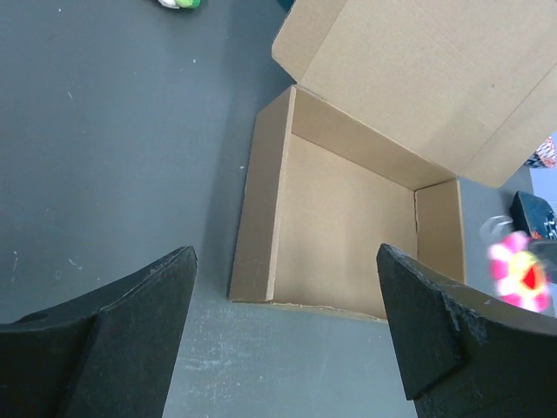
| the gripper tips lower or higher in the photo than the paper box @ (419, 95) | lower |
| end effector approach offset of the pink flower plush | 0.068 m |
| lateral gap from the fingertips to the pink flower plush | 0.201 m to the right |
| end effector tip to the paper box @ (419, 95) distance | 0.261 m |
